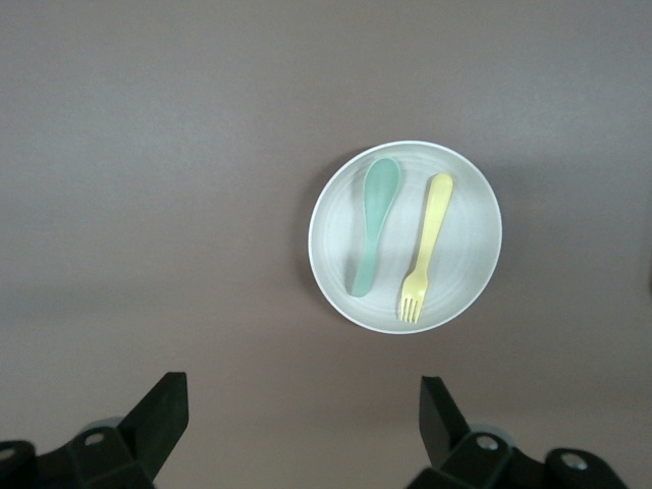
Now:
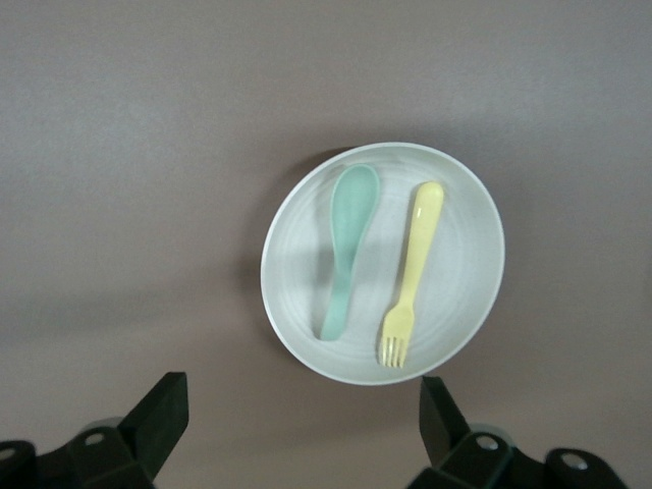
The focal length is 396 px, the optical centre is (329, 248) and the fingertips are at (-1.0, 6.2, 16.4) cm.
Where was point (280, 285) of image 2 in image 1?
[322, 249]
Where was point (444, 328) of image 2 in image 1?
[453, 294]
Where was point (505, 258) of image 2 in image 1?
[503, 237]
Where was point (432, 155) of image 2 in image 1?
[443, 152]
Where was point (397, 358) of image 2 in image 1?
[413, 316]
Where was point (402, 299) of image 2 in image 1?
[418, 266]
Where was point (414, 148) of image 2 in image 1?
[429, 146]
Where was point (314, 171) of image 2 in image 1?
[350, 161]
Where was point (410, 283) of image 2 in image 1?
[424, 254]
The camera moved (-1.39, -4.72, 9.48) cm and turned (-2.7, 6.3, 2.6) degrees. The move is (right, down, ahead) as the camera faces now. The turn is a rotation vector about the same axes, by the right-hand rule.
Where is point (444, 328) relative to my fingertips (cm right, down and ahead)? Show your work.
In image 1: (453, 294)
Lens distortion: small
Corrected for the turn = (453, 294) rotated by (2.7, -6.3, -2.6) degrees = (408, 270)
Parallax in y = 270 - 328 = -58 px
Pixels from centre = 270 - 248 = 22 px
Depth = (focal length × move down - pixels from centre × move ahead) / parallax = (396 × (-4.72) - 22 × 9.48) / (-58) = (-1869.12 - 208.56) / (-58) = -2077.68 / (-58) = 35.8 cm
Right of the camera = (x - centre x) × depth / focal length = (444 - 329) × 35.8 / 396 = 10.4 cm
Down from the camera = (y - centre y) × depth / focal length = (328 - 248) × 35.8 / 396 = 7.2 cm
From the fingertips = (right, down, depth) - fingertips = (10.4, 7.2, 35.8) - (-1.0, 6.2, 16.4) = (11.4, 1.0, 19.4) cm
Between the fingers? no
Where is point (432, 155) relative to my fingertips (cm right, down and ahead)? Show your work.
In image 1: (443, 152)
Lens distortion: small
Corrected for the turn = (443, 152) rotated by (2.7, -6.3, -2.6) degrees = (393, 131)
Parallax in x = 393 - 432 = -39 px
Pixels from centre = 393 - 329 = 64 px
Depth = (focal length × move right - pixels from centre × move ahead) / parallax = (396 × (-1.39) - 64 × 9.48) / (-39) = (-550.44 - 606.72) / (-39) = -1157.16 / (-39) = 29.7 cm
Right of the camera = (x - centre x) × depth / focal length = (432 - 329) × 29.7 / 396 = 7.7 cm
Down from the camera = (y - centre y) × depth / focal length = (155 - 248) × 29.7 / 396 = -7.0 cm
From the fingertips = (right, down, depth) - fingertips = (7.7, -7.0, 29.7) - (-1.0, 6.2, 16.4) = (8.7, -13.2, 13.3) cm
Between the fingers? no
